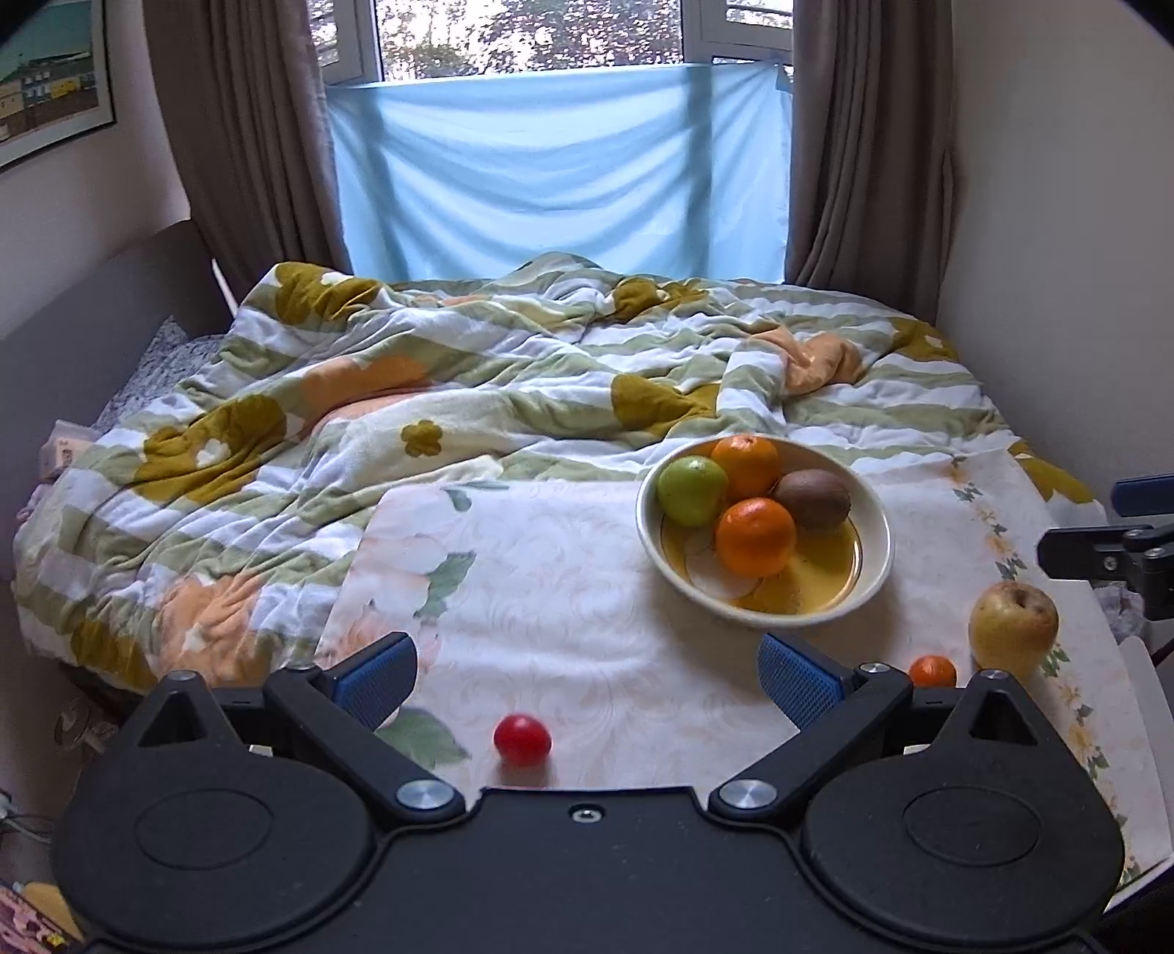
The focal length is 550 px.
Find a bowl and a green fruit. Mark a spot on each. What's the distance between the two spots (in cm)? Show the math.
Bowl: pixel (866, 518), depth ≈ 38.7 cm
Green fruit: pixel (690, 488), depth ≈ 38.6 cm
Offset in the image plane ≈ 14.4 cm
Depth offset = 38.7 - 38.6 = 0.1 cm
Distance = √(offset in the image plane² + depth offset²) = √(14.4² + 0.1²) = 14.4 cm
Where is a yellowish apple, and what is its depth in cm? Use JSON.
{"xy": [1012, 617], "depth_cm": 27.2}
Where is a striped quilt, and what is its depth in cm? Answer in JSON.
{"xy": [202, 538], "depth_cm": 68.8}
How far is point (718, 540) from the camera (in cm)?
36.8
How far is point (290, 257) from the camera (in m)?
1.229
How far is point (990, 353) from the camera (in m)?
0.977
